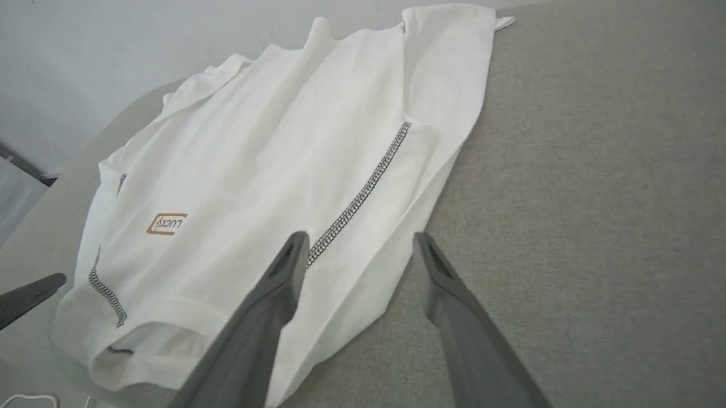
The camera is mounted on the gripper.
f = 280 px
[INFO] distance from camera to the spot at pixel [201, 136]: 29.9 centimeters
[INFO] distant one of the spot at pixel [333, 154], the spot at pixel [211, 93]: The spot at pixel [211, 93]
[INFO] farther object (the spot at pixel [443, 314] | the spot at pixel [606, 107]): The spot at pixel [606, 107]
